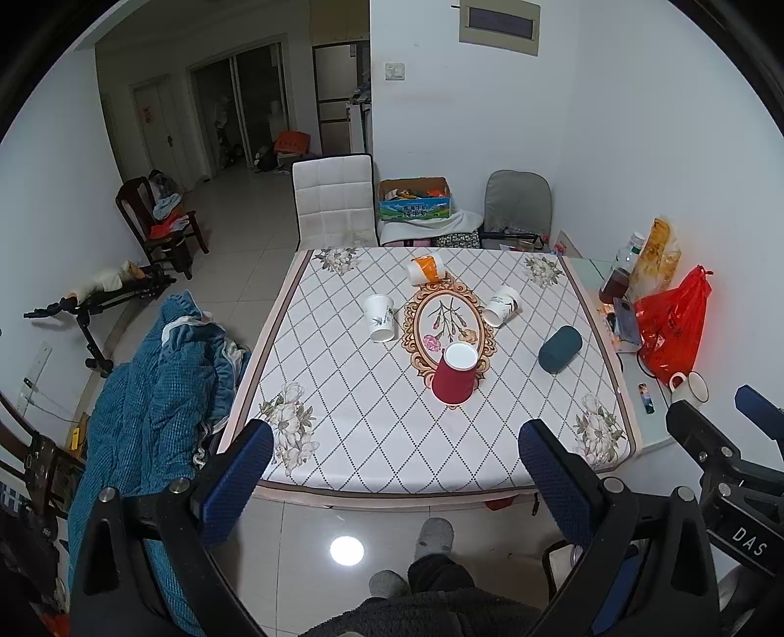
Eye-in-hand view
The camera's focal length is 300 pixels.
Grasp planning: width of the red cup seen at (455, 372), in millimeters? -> Best guess: 74 mm.
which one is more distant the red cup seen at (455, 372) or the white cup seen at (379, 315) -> The white cup.
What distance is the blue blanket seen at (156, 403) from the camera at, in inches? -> It's about 31.0 in away.
